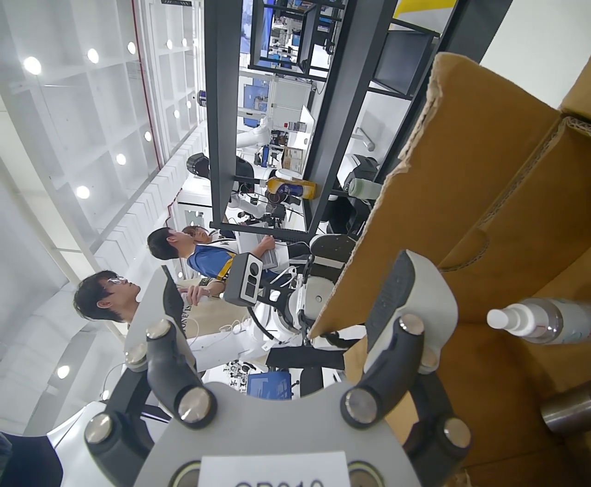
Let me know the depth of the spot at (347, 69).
around 23 in
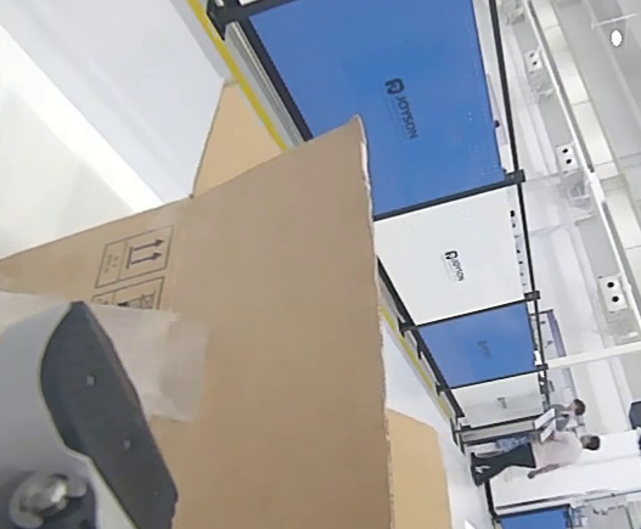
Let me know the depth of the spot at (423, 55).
around 105 in
